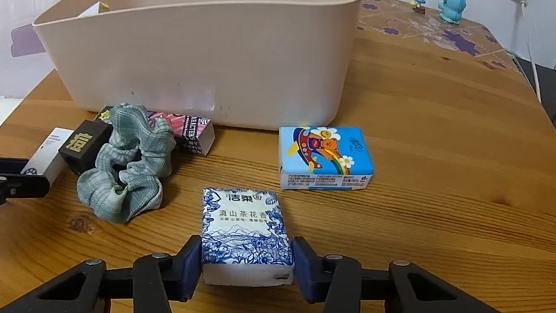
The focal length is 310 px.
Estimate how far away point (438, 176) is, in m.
0.220
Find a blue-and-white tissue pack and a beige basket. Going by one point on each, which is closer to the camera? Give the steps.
Blue-and-white tissue pack: at (246, 247), depth ≈ 13.3 cm
Beige basket: at (235, 38), depth ≈ 17.8 cm
Compare the depths: 13.3 < 17.8
Answer: blue-and-white tissue pack
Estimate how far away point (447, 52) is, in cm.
35.3
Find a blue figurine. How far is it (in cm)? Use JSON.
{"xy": [453, 5], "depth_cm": 39.9}
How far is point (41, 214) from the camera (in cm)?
22.1
